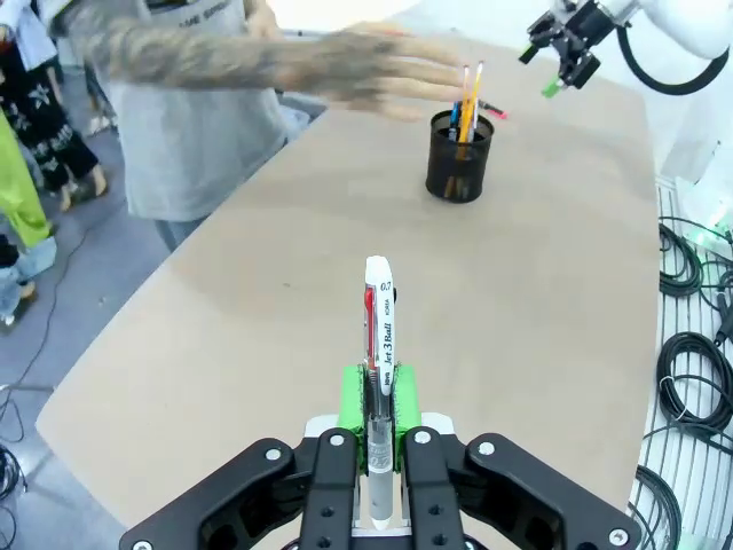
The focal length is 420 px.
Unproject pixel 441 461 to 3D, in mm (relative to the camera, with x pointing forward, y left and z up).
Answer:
(93, -18, -44)

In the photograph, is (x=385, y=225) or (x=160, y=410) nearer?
(x=160, y=410)

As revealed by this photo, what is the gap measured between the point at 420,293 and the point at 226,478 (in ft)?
1.244

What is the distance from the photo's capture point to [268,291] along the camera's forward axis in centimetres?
46.1

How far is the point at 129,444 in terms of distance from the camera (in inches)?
13.82

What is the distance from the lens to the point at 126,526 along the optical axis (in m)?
0.298

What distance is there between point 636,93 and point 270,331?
97.2 centimetres

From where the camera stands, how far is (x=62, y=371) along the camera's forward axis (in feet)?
3.991

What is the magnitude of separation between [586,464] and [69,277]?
1.922 metres

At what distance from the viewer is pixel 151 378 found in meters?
0.396

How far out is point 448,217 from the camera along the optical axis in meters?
0.522

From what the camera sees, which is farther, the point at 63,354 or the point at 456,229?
the point at 63,354

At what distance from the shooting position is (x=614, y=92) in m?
0.766

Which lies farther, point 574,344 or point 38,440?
point 38,440

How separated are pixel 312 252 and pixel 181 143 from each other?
30.2 centimetres

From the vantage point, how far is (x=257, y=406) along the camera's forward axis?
379 millimetres

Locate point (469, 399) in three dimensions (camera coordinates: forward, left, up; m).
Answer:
(0.376, -0.098, -0.113)
